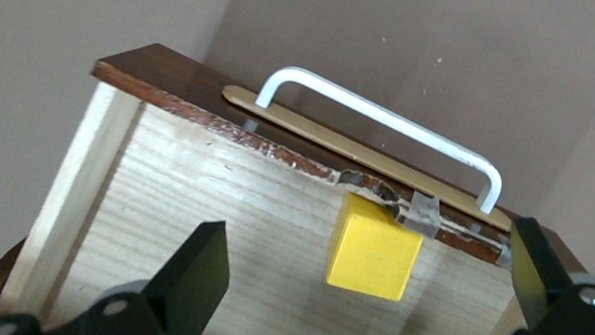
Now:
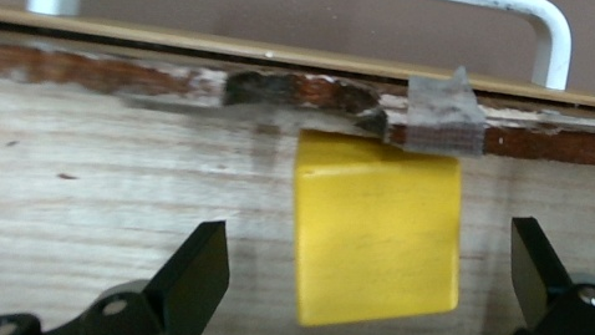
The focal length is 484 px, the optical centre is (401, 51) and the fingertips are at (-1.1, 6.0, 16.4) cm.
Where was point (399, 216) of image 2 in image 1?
[388, 250]
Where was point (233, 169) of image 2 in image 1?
[308, 191]
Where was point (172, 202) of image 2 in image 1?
[273, 197]
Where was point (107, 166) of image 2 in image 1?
[249, 169]
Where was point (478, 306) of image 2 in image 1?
[410, 306]
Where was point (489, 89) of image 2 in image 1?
[450, 204]
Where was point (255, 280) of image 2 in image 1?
[299, 251]
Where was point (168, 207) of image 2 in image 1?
[270, 199]
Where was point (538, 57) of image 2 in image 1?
[482, 191]
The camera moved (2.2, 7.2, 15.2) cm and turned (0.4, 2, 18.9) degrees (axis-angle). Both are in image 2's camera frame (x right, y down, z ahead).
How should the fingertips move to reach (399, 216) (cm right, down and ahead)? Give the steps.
In image 1: (388, 250)
Lens distortion: small
With the camera's turn undone = (388, 250) rotated by (-0.4, -2, -18.9) degrees = (437, 250)
Shift in x = 437 - 399 = 38 px
Pixels from centre = 437 - 401 = 36 px
Depth = (focal length × move right - pixels from centre × move ahead) / shift = (484 × 2.2 - 36 × 15.2) / 38 = (1064.8 - 547.2) / 38 = 517.6 / 38 = 13.6 cm
Right of the camera = (x - centre x) × depth / focal length = (399 - 401) × 13.6 / 484 = -0.1 cm
Down from the camera = (y - centre y) × depth / focal length = (216 - 51) × 13.6 / 484 = 4.6 cm
From the fingertips = (right, down, depth) - fingertips = (-0.1, 4.6, 13.6) - (-1.1, 6.0, 16.4) = (1.0, -1.4, -2.8) cm
Between the fingers? maybe
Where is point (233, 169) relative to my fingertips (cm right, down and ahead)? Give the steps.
In image 1: (308, 191)
Lens distortion: small
With the camera's turn undone = (308, 191) rotated by (-0.4, -2, -18.9) degrees = (342, 221)
Shift in x = 342 - 233 = 109 px
Pixels from centre = 342 - 401 = -59 px
Depth = (focal length × move right - pixels from centre × move ahead) / shift = (484 × 2.2 - (-59) × 15.2) / 109 = (1064.8 - (-896.8)) / 109 = 1961.6 / 109 = 18.0 cm
Right of the camera = (x - centre x) × depth / focal length = (233 - 401) × 18.0 / 484 = -6.2 cm
Down from the camera = (y - centre y) × depth / focal length = (169 - 51) × 18.0 / 484 = 4.4 cm
From the fingertips = (right, down, depth) - fingertips = (-6.2, 4.4, 18.0) - (-1.1, 6.0, 16.4) = (-5.1, -1.6, 1.6) cm
Between the fingers? no
